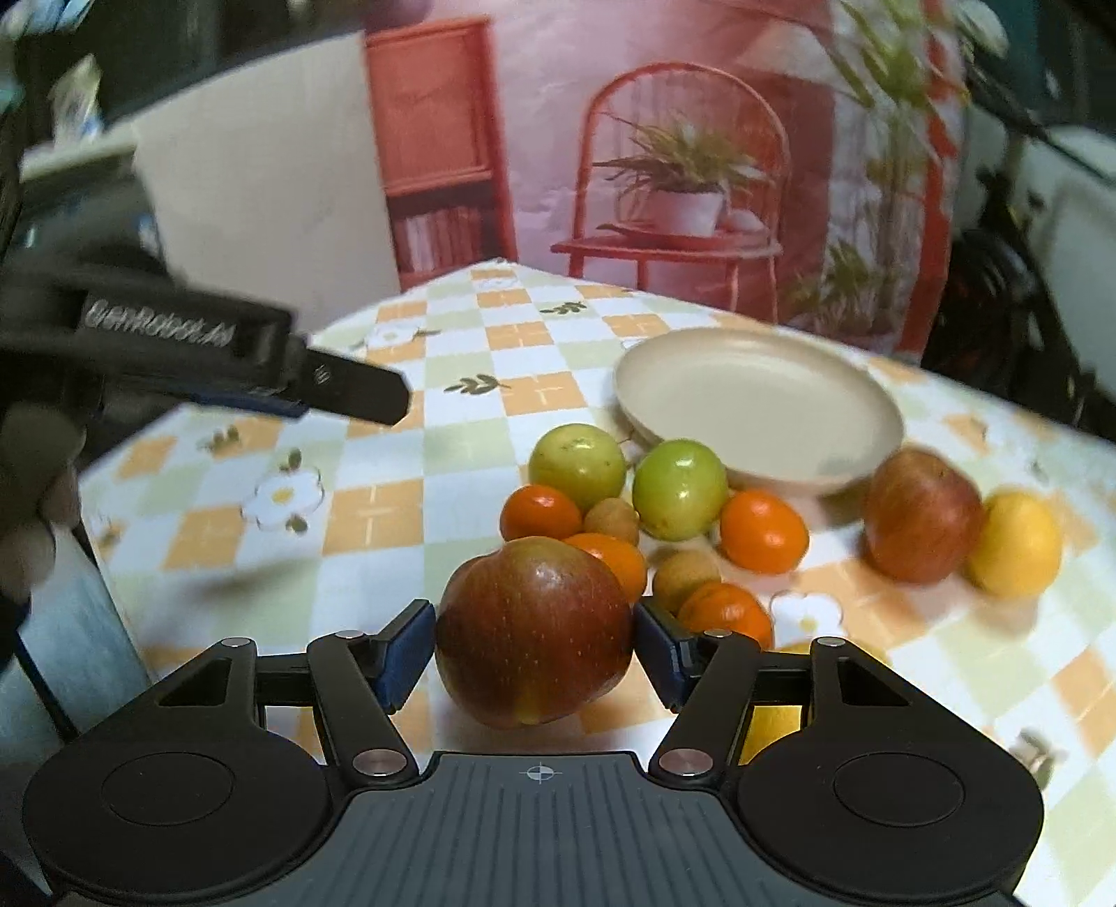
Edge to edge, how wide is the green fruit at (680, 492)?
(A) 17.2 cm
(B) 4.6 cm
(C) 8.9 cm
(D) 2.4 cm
B
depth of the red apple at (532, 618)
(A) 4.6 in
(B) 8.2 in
A
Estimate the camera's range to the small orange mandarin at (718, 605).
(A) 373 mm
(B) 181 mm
B
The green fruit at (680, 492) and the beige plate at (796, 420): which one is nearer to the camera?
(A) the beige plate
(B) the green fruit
B
